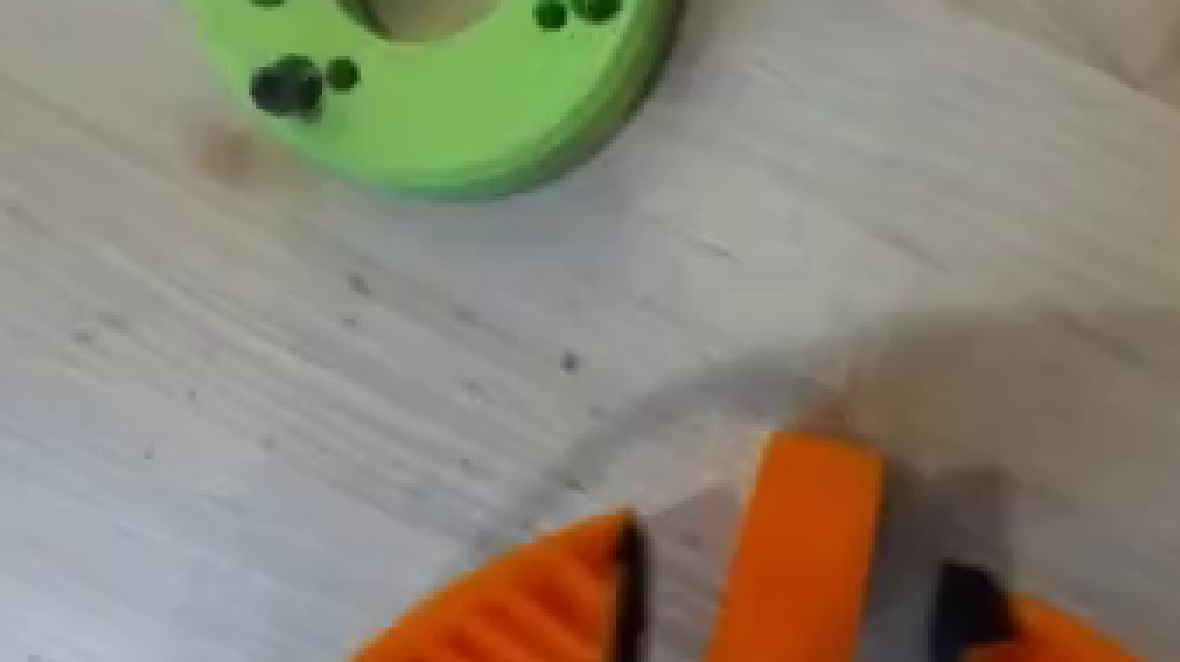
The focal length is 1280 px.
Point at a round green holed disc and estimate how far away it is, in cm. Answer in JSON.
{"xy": [463, 113], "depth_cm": 23.2}
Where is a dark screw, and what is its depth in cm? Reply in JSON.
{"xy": [285, 85], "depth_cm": 22.9}
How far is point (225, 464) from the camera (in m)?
0.259
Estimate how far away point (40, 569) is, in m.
0.263
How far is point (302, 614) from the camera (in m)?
0.260
